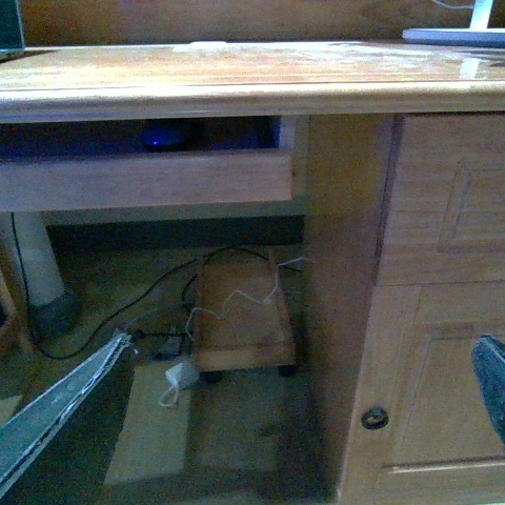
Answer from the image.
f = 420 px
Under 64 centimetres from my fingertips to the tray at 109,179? Yes
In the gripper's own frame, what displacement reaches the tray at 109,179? Shift 15 centimetres to the left, 6 centimetres down and 29 centimetres forward.
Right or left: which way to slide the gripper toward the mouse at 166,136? The answer is left.
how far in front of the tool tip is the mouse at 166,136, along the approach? That'd be 32 centimetres.
